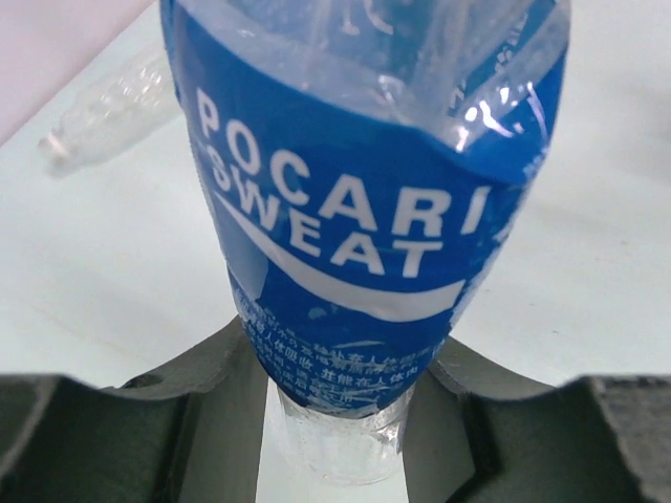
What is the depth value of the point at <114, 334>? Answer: ~354 mm.
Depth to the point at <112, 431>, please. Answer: ~46 mm.
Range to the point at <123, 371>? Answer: ~338 mm.
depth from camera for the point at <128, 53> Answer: ~528 mm.
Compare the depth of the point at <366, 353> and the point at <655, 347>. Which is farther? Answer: The point at <655, 347>.
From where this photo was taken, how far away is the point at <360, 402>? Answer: ~86 mm.
